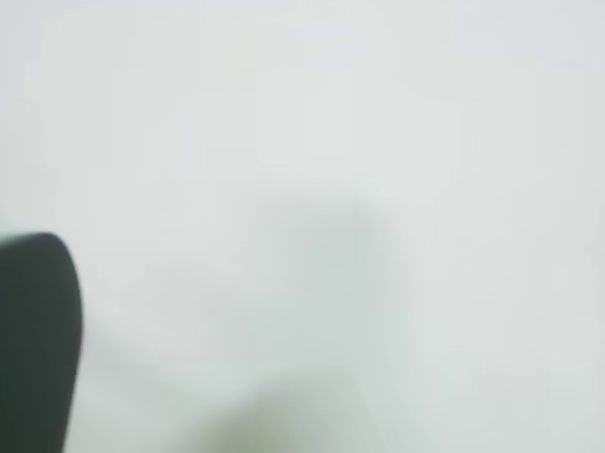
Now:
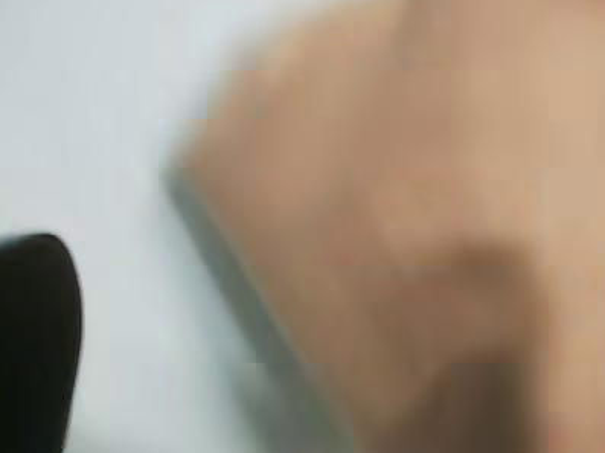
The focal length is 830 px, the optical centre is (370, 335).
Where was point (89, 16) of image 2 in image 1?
out of view
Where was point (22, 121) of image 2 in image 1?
out of view
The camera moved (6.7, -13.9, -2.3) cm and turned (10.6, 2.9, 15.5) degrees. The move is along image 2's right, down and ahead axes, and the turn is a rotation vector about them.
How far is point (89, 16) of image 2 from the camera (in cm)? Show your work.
In image 1: out of view, so can't triangulate
Estimated depth ≈ 20.4 cm
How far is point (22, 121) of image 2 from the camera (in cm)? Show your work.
In image 1: out of view, so can't triangulate
Estimated depth ≈ 21.1 cm
